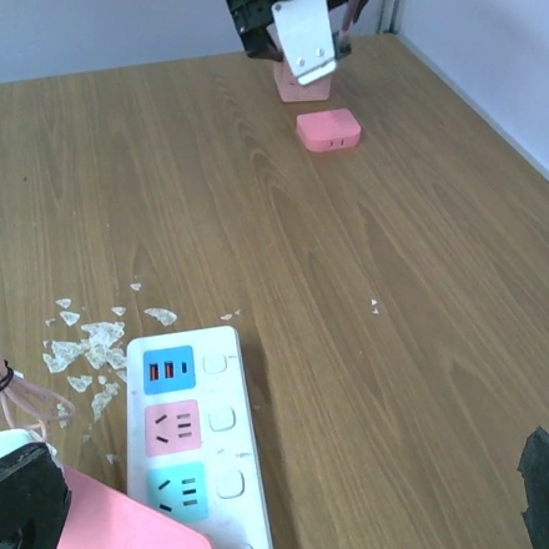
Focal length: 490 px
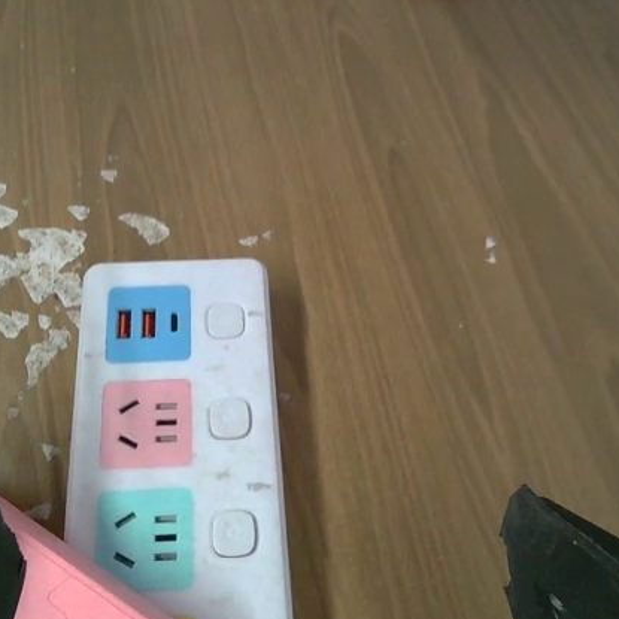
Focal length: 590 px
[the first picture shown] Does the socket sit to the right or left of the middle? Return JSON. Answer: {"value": "left"}
